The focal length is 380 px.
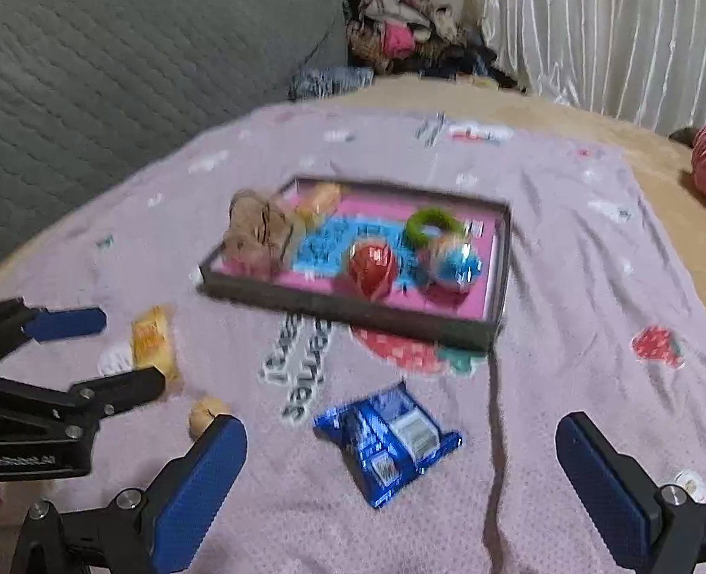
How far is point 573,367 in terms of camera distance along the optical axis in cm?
26.7

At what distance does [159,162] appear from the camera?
2.276ft

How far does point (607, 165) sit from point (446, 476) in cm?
75.0

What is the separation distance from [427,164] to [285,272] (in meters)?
0.330

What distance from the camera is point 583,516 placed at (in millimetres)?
167

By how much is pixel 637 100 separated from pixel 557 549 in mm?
2790

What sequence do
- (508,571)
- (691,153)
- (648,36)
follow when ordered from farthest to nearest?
(648,36) > (691,153) > (508,571)

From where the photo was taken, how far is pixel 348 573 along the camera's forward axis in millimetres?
162

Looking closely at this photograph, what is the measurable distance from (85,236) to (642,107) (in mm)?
2920

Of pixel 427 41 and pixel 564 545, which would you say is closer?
pixel 564 545

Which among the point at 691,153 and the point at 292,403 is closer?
the point at 292,403

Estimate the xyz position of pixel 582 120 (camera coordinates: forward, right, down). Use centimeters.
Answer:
(102.9, 76.6, -59.5)

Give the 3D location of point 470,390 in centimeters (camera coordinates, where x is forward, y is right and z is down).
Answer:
(26.7, 8.8, 7.9)

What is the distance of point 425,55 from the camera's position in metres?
1.585

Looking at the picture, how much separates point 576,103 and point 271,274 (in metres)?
2.452

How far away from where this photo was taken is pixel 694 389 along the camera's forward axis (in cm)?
22.2

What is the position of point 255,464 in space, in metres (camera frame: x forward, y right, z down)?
(0.223, -0.068, 0.115)

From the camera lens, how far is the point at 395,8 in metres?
1.586

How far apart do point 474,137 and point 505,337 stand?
583mm

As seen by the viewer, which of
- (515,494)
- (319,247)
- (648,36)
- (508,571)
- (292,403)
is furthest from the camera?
(648,36)

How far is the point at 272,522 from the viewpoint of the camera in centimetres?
18.8

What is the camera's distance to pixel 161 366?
0.272 metres

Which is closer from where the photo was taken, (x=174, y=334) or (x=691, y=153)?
(x=174, y=334)
